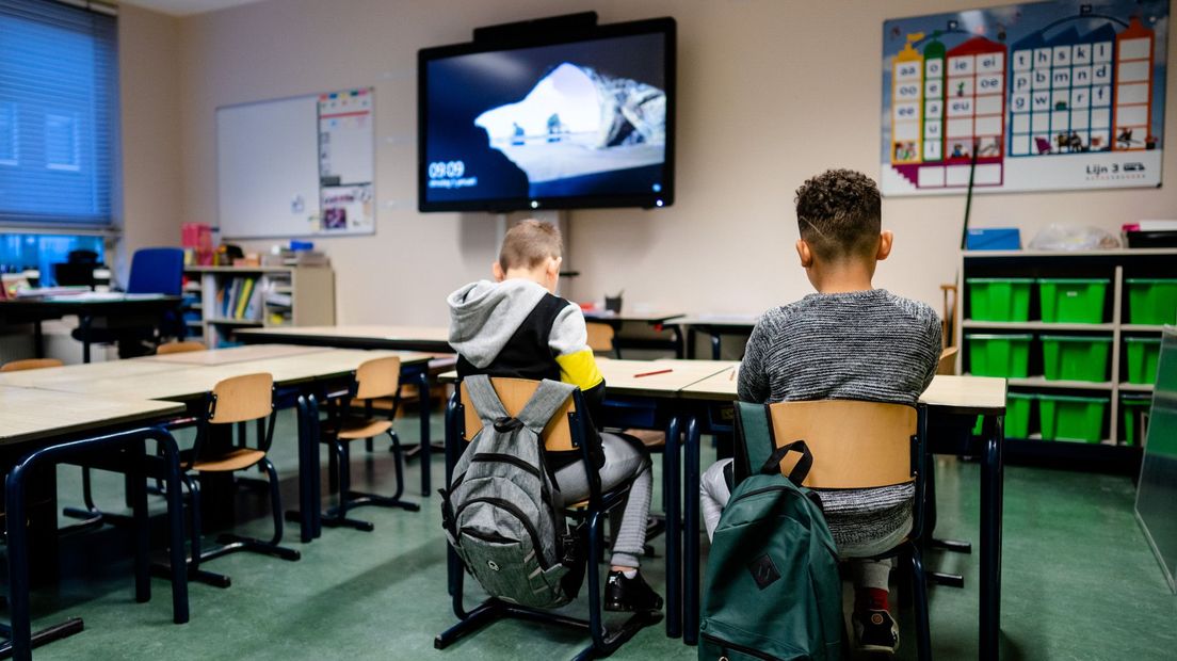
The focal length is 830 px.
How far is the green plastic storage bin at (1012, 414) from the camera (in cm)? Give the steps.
Edge pixels: (976, 416), (1031, 415)
True size ≈ 26.9 cm
Size in pixels = √((1031 − 976)² + (416 − 415)²) = 55 px
Depth = focal length × true size ÷ size in pixels = 830 × 26.9 ÷ 55 = 405.9 cm
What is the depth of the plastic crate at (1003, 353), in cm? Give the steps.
Edge pixels: (966, 349), (1030, 350)
True size ≈ 31.8 cm
Size in pixels = √((1030 − 966)² + (350 − 349)²) = 64 px
Depth = focal length × true size ÷ size in pixels = 830 × 31.8 ÷ 64 = 412.4 cm
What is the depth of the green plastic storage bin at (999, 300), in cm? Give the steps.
Edge pixels: (968, 300), (1031, 300)
True size ≈ 31.1 cm
Size in pixels = 1031 − 968 = 63 px
Depth = focal length × true size ÷ size in pixels = 830 × 31.1 ÷ 63 = 409.7 cm
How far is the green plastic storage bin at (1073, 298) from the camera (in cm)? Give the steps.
Edge pixels: (1039, 299), (1106, 299)
True size ≈ 32.0 cm
Size in pixels = 1106 − 1039 = 67 px
Depth = focal length × true size ÷ size in pixels = 830 × 32.0 ÷ 67 = 396.4 cm
